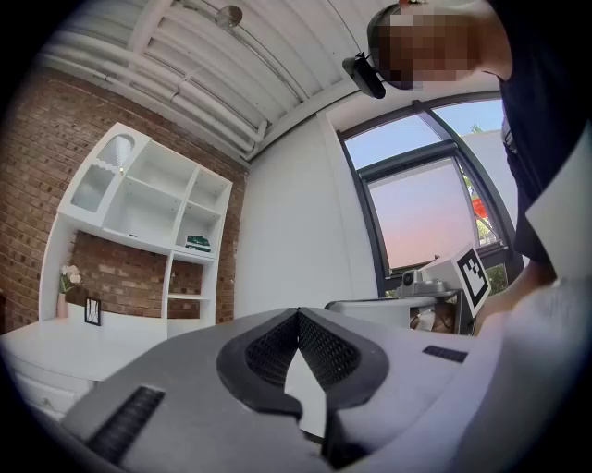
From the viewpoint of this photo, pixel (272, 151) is 1573 millimeters away.
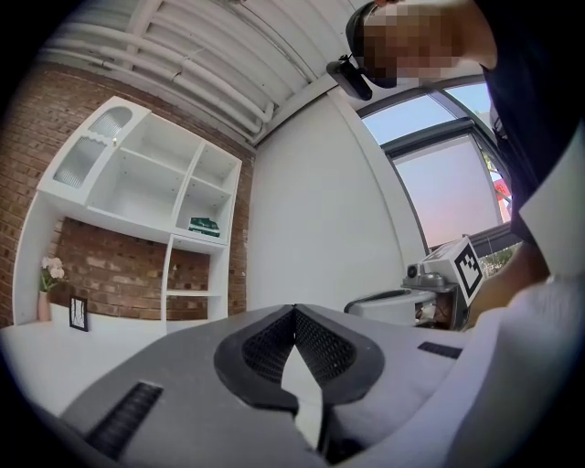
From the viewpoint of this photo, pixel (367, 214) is 632 millimeters away.
